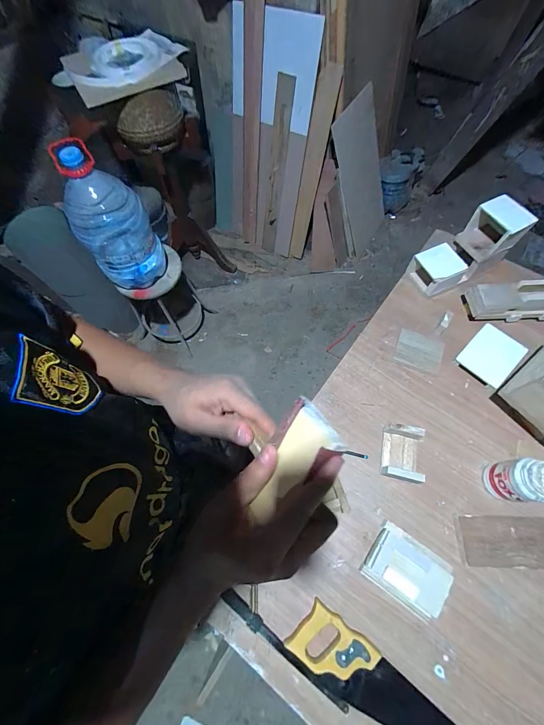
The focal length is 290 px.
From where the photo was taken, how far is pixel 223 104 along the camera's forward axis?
1.417m

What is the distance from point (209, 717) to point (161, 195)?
2.261 meters

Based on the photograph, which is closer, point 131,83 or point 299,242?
point 131,83

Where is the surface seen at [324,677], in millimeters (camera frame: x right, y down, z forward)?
(93, 551, 492)

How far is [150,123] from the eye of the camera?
1.038m

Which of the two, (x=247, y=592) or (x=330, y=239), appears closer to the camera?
(x=247, y=592)

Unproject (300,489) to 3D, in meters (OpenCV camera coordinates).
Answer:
(0.020, 0.092, 0.208)

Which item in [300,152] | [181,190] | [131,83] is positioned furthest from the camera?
[181,190]

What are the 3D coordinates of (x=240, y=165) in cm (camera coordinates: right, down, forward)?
(-16.3, -103.5, 157.2)

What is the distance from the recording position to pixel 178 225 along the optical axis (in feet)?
5.451

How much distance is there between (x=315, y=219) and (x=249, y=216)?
14.82 inches

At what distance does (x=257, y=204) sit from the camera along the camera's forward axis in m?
1.651

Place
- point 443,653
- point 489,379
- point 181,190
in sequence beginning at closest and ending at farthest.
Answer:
1. point 443,653
2. point 489,379
3. point 181,190

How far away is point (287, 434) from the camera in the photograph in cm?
23.3

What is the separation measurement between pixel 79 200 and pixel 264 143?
0.981 meters

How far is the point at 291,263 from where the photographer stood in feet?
5.854

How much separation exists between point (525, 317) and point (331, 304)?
99.0 centimetres

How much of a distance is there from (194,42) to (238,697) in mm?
2594

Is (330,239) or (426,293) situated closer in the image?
(426,293)

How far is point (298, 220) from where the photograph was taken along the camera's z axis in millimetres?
1656

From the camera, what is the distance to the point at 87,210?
872 mm

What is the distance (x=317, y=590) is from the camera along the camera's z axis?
22.02 inches

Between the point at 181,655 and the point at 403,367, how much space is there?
1.322 metres
